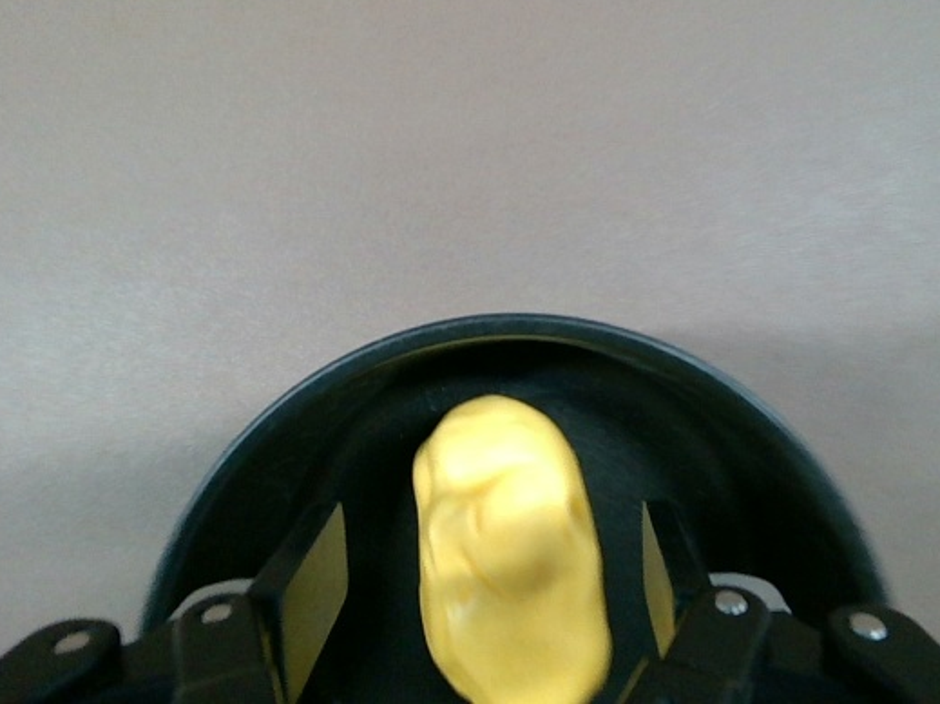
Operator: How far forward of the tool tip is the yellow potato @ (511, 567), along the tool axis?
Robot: 21 mm.
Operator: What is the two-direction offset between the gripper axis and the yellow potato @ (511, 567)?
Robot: Right: 4 mm / down: 22 mm.
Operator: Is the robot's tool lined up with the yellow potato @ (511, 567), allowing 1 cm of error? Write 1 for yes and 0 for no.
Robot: 0
